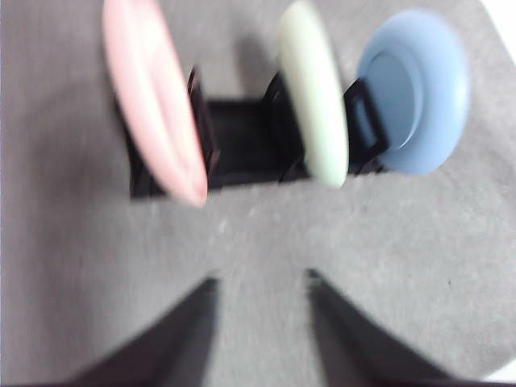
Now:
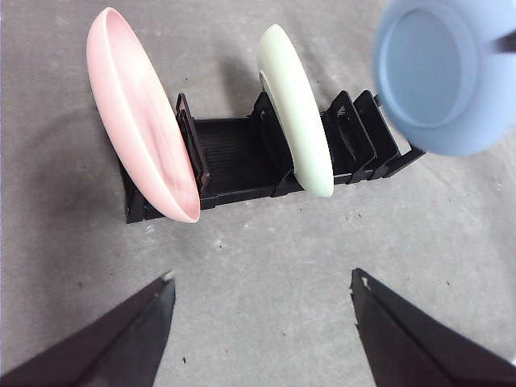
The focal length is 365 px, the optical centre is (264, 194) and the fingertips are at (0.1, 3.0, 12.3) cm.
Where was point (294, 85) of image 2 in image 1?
[316, 65]
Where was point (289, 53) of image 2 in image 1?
[311, 34]
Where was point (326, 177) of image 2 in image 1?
[340, 165]
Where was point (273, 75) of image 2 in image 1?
[295, 54]
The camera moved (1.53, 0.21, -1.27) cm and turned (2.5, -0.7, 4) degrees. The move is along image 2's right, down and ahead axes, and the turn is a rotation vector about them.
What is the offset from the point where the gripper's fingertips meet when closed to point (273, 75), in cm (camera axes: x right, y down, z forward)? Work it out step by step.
In image 1: (295, 54)
Lens distortion: small
Without the rotation = (295, 54) rotated by (-2.5, 0.7, -4) degrees = (290, 70)
Shift in x = 290 - 273 = 17 px
Pixels from centre = 290 - 264 = 26 px
Depth = (focal length * move right - pixels from centre * move ahead) / shift = (365 * 1.53 - 26 * (-1.27)) / 17 = (558.45 - (-33.02)) / 17 = 591.47 / 17 = 34.8 cm
Right of the camera = (x - centre x) * depth / focal length = (273 - 264) * 34.8 / 365 = 0.9 cm
Down from the camera = (y - centre y) * depth / focal length = (75 - 194) * 34.8 / 365 = -11.3 cm
Offset = (right, down, depth) - fingertips = (0.9, -11.3, 34.8) - (0.1, 3.0, 12.3) = (0.8, -14.3, 22.5) cm
Between the fingers? no
